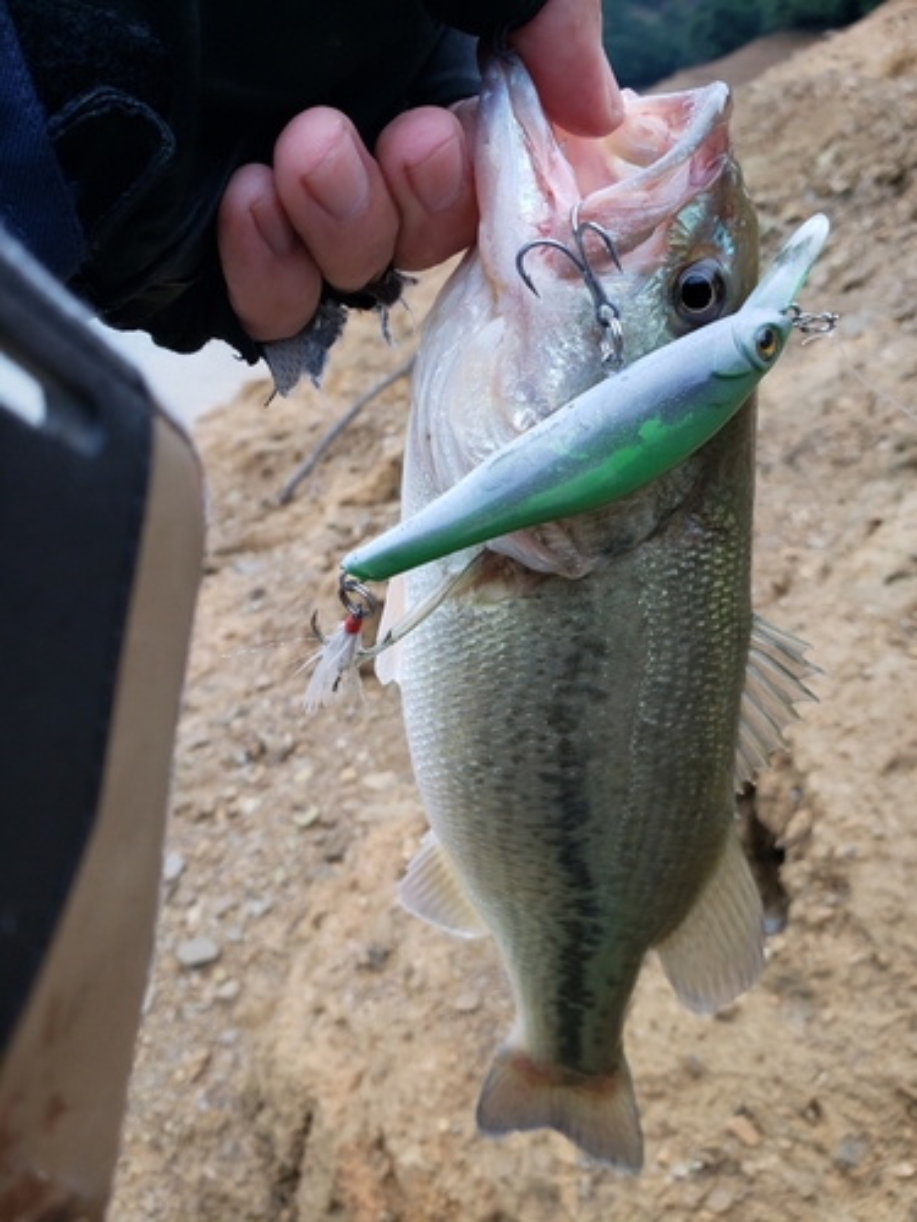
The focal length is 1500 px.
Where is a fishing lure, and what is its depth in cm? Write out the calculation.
Pixel: (585, 450)
Edge pixels: (306, 695), (825, 240)
Apparent size = √((825 − 306)² + (695 − 240)²) = 690 px
Actual size ≈ 12.3 cm
Depth = focal length × actual size / apparent size = 1500 × 12.3 / 690 = 26.7 cm
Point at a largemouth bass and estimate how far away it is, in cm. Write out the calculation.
Pixel: (585, 614)
Edge pixels: (595, 1152), (634, 96)
Apparent size = √((634 − 595)² + (1152 − 96)²) = 1057 px
Actual size ≈ 23.9 cm
Depth = focal length × actual size / apparent size = 1500 × 23.9 / 1057 = 33.9 cm
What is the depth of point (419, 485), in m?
0.333
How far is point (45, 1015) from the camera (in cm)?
19.0
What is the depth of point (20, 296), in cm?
18.9
